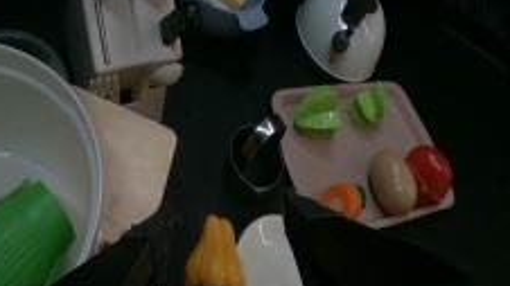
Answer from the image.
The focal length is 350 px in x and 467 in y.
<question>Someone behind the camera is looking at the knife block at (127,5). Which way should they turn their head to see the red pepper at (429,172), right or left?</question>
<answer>right</answer>
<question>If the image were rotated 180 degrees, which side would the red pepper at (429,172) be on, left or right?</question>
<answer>left</answer>
